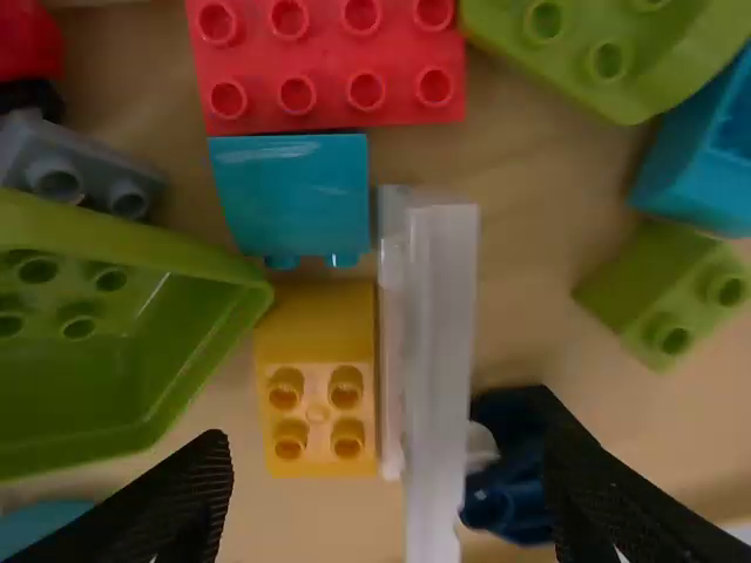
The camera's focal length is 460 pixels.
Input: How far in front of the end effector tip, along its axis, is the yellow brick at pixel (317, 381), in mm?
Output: 27 millimeters.
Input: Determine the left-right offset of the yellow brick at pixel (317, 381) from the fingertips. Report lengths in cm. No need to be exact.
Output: Left 2 centimeters.
